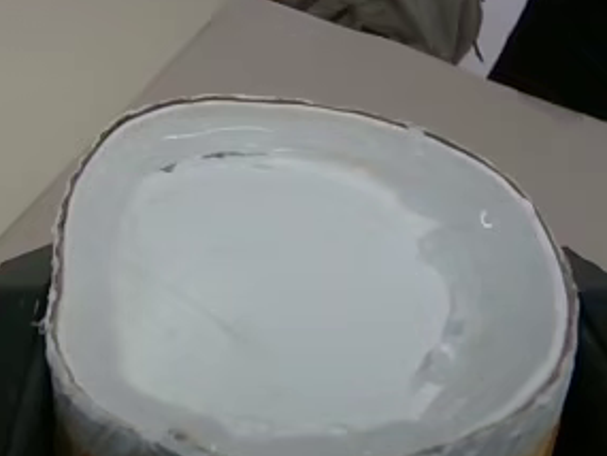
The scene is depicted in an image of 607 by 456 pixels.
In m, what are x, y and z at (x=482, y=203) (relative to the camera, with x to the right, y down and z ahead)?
(0.018, -0.003, 0.086)

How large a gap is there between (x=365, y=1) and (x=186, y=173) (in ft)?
3.386

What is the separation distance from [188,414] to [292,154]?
0.036 m

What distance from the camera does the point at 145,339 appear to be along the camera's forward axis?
0.069 metres

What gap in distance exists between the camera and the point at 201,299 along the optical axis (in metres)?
0.074

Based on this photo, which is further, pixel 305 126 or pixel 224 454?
pixel 305 126

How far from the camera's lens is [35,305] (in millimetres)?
74

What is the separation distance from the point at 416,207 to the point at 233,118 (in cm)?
2.2

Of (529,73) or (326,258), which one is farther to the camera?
(529,73)

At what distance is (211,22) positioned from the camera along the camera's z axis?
0.680 metres

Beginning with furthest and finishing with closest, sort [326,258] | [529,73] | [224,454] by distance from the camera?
[529,73] > [326,258] > [224,454]

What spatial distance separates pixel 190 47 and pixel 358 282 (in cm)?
57.4

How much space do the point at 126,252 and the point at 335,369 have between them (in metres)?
0.022

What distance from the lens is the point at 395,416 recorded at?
66mm

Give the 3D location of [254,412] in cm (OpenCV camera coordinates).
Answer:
(-0.4, 1.4, 6.4)

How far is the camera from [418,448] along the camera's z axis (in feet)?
0.204

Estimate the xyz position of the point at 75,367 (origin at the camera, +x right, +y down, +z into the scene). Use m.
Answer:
(-0.018, 0.011, 0.065)

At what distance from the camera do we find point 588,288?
8.1cm

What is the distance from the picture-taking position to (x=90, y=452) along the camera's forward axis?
64 mm

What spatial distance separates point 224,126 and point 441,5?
1035 millimetres

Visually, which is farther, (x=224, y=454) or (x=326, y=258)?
(x=326, y=258)

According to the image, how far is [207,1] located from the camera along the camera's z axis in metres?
0.716

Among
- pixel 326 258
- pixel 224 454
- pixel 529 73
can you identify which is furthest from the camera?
pixel 529 73
